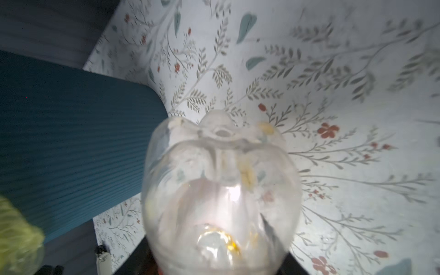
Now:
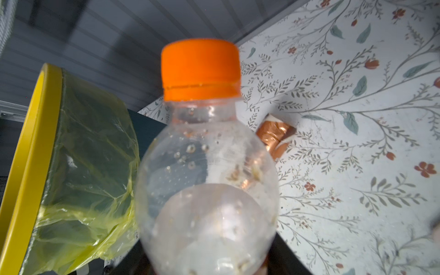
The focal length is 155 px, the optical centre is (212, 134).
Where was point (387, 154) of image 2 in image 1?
out of view
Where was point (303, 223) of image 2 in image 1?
[316, 192]
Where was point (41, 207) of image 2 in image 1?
out of view
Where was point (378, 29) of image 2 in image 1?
out of view
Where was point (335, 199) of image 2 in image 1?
[381, 147]
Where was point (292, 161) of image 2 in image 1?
[293, 92]
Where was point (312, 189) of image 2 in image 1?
[332, 134]
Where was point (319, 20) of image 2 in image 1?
out of view
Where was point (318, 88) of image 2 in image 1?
out of view
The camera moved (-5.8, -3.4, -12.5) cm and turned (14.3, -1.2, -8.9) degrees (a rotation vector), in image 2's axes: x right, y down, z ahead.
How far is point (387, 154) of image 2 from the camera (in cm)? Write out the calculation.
Same point in image 1: out of view, so can't triangulate
Estimated depth ~ 21.2 cm
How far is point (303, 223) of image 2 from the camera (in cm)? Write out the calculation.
Same point in image 1: (316, 192)
Lens distortion: small, but non-square pixels can throw off triangulation
Estimated depth ~ 25.3 cm
